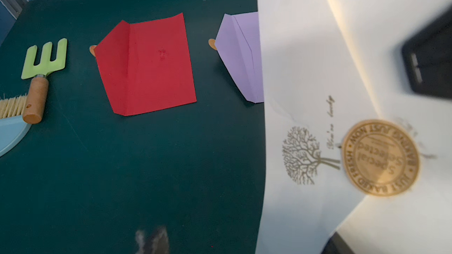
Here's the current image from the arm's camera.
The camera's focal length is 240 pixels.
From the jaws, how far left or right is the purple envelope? 0.7 centimetres to the left
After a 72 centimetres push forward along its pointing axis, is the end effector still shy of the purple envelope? no
